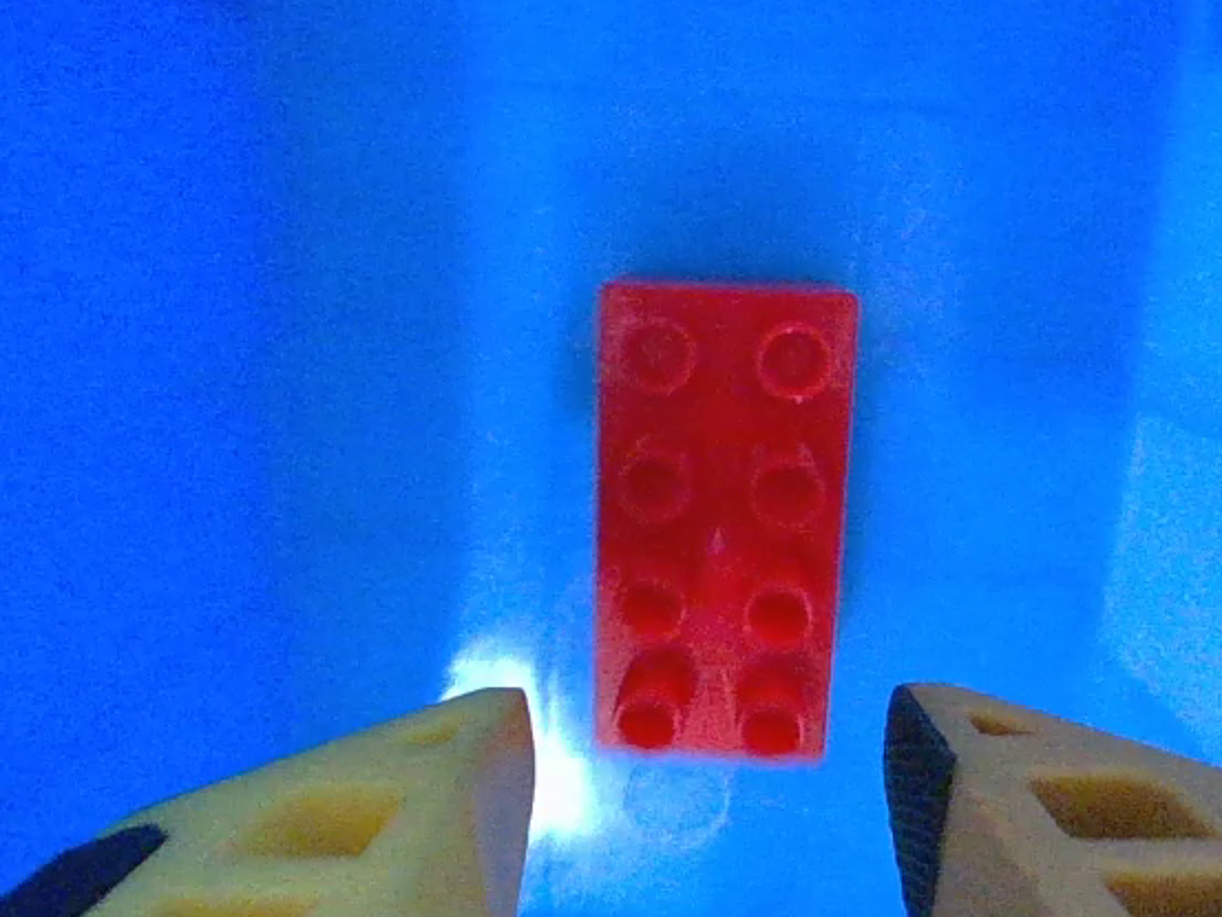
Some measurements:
A grasp on the red lego at 723,381 requires a jaw opening of about 31 mm.
In camera coordinates, the red lego at 723,381 has a depth of 109 mm.
In the real world, the longest dimension of the red lego at 723,381 is about 63 mm.
